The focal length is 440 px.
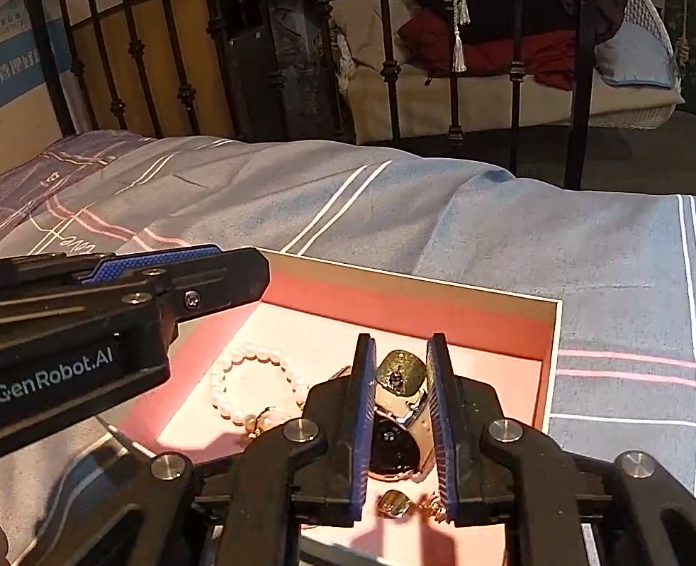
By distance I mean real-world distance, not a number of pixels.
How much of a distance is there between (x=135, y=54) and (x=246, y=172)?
62.7 cm

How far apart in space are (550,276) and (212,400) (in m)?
0.233

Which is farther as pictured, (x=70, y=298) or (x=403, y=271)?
(x=403, y=271)

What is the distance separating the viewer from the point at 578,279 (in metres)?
0.270

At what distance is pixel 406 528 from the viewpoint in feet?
0.586

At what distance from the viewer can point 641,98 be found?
0.950 meters

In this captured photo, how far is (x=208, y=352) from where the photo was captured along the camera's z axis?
0.864 feet

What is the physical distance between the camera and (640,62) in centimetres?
95.3

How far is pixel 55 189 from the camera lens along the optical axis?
1.809 feet

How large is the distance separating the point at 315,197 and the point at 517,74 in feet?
1.603

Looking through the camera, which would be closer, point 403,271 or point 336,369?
point 336,369

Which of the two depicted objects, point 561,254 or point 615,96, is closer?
point 561,254

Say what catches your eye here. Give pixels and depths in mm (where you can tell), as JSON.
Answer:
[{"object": "black-faced watch", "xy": [391, 447], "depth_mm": 202}, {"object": "small gold-green ring", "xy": [400, 373]}]

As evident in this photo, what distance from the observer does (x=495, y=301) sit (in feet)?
0.726

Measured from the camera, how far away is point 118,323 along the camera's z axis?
0.237 feet

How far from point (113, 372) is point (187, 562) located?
0.118ft

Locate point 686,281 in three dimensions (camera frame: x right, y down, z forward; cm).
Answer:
(24.0, 0.6, 24.4)

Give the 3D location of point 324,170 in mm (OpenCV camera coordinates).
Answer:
(-24, -111, 423)
